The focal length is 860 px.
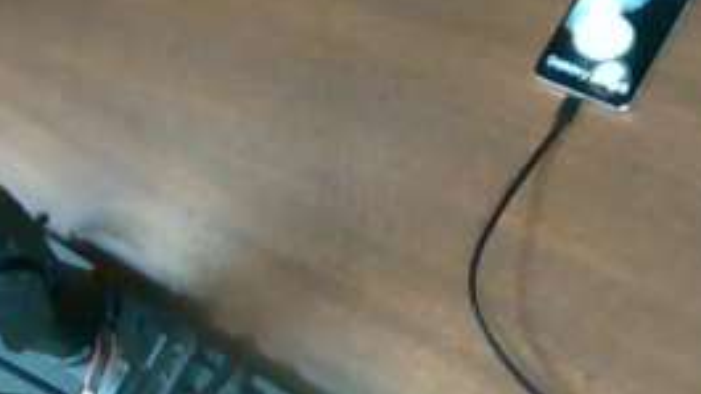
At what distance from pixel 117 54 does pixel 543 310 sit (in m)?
0.45

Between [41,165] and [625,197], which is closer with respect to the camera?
[625,197]

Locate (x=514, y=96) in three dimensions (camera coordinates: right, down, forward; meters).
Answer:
(0.112, -0.068, 0.574)

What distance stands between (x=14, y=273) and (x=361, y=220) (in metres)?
0.22

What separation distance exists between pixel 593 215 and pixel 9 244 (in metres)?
0.35

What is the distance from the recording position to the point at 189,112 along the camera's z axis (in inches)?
27.50

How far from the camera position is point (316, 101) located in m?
0.65

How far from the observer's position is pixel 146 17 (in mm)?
761

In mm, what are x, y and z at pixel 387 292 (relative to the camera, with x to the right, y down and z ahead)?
(25, 61, 566)

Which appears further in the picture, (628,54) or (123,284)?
(123,284)

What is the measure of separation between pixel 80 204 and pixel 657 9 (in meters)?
0.47

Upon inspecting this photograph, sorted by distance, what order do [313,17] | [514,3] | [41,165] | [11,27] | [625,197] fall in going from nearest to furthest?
[625,197], [514,3], [313,17], [41,165], [11,27]

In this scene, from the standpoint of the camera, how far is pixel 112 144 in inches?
28.48

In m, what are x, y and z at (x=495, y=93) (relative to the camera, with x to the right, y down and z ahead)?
(0.100, -0.071, 0.581)

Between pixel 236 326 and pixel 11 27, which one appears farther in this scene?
pixel 11 27

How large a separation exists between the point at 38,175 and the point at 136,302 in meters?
0.20

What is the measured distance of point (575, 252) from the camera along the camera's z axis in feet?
1.71

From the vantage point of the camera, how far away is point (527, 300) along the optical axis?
523mm

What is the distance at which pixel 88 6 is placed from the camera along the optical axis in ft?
2.63

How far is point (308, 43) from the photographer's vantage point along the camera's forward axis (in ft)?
2.19

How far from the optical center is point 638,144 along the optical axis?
0.53 meters

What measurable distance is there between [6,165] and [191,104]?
19.2 centimetres

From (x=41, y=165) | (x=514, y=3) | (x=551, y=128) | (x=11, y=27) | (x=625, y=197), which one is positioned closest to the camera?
(x=625, y=197)
